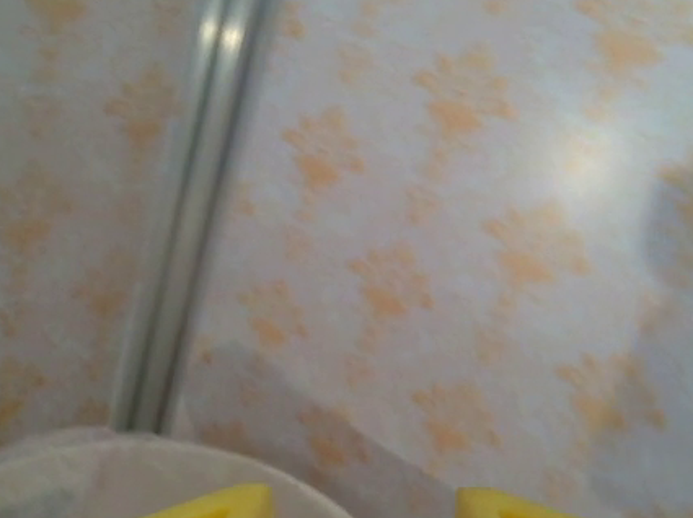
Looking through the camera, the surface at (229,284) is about 0.46 metres away.
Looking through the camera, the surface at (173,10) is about 0.38 metres away.
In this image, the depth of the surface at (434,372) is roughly 0.40 metres.
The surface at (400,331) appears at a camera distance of 0.41 metres.
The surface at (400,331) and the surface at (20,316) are 0.23 metres apart.
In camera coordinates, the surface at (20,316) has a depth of 0.38 metres.
